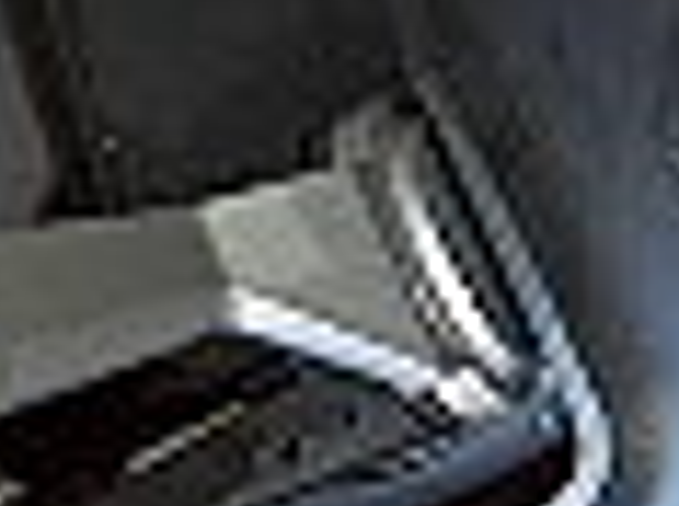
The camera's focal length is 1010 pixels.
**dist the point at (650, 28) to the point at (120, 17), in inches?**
The distance is about 10.9 in.

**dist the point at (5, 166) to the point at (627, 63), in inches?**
The distance is about 12.1 in.

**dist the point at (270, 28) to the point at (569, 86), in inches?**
The distance is about 6.2 in.

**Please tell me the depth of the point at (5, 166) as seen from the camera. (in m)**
That's 0.514 m.

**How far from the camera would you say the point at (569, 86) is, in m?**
Roughly 0.398 m.

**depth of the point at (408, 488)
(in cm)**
Close to 45.6 cm.

